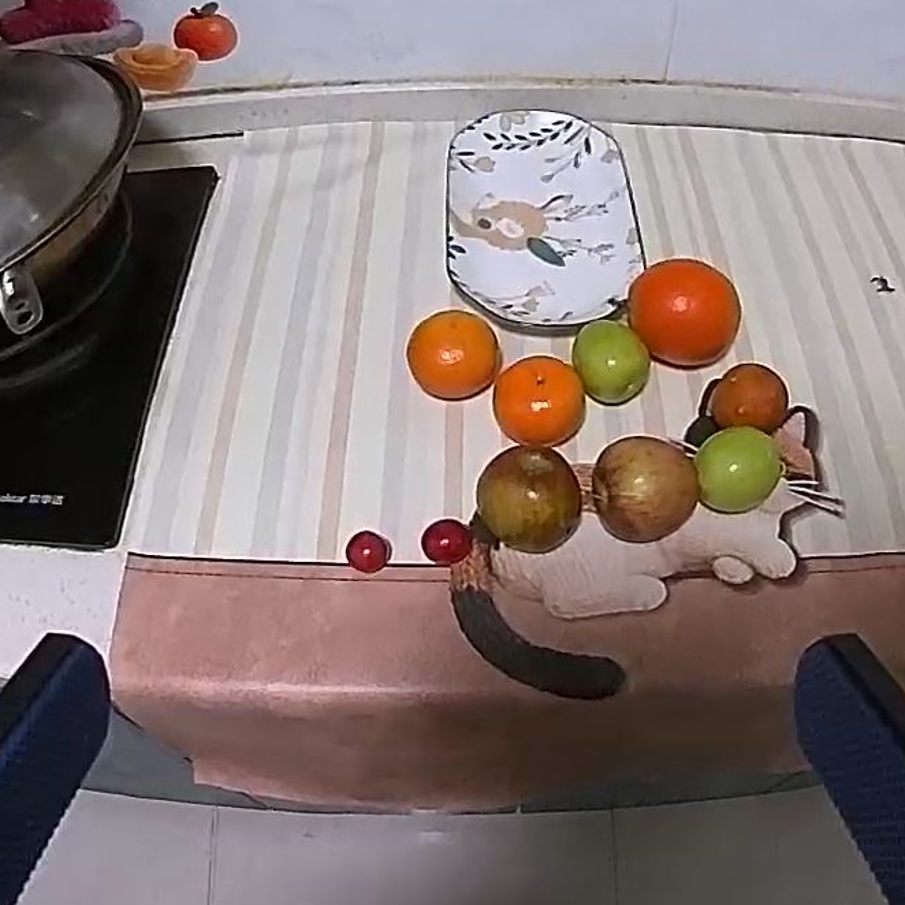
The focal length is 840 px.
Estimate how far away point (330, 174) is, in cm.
76.3
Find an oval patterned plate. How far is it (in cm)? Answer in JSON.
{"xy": [544, 228], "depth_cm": 70.2}
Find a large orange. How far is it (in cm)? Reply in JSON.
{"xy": [681, 309], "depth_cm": 57.9}
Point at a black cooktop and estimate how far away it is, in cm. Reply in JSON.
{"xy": [34, 462], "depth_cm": 57.5}
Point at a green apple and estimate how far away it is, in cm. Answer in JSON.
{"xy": [613, 364], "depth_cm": 57.4}
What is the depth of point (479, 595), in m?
0.518
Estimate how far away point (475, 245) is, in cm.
68.2
